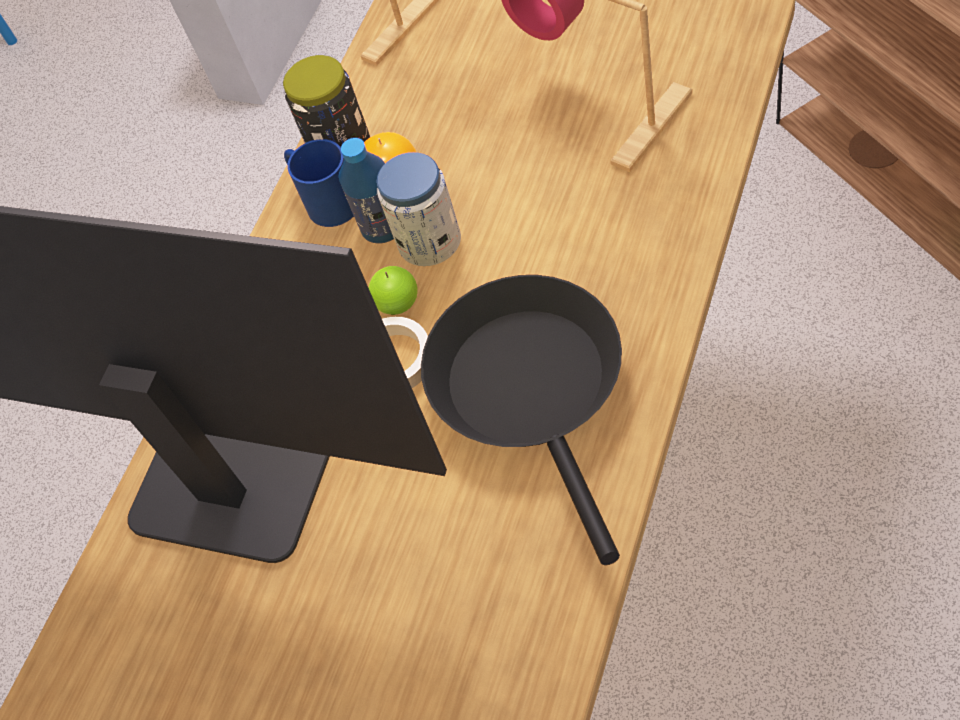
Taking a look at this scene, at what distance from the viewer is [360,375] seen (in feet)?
3.537

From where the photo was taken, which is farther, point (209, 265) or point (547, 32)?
point (547, 32)

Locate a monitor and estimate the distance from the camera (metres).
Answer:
[208,367], 1.151 metres

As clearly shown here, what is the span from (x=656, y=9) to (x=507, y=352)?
2.021 ft

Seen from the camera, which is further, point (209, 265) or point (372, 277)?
point (372, 277)

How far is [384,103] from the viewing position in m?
1.732

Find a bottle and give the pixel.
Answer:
(364, 190)

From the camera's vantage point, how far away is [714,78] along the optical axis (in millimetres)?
1647

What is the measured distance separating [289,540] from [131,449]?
1.079m

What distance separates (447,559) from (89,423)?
1.300 m

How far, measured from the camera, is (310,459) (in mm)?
1421

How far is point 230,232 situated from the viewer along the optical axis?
8.532 feet

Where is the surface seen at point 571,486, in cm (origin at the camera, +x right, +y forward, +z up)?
(9.9, 129.2, -13.7)

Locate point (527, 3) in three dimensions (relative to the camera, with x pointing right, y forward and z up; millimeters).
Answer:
(64, 1617, 484)

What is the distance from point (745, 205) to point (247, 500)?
136.6cm

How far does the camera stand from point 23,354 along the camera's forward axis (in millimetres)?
1248

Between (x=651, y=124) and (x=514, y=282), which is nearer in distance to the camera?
(x=514, y=282)

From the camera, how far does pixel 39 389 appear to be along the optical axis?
52.02 inches

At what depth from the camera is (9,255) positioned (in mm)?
1062
